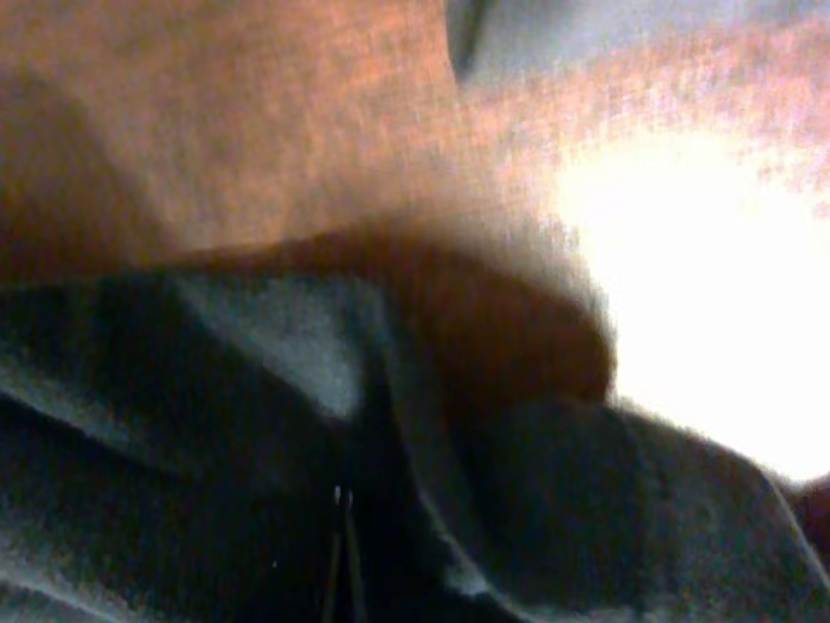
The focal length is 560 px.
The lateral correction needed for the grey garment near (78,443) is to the left.
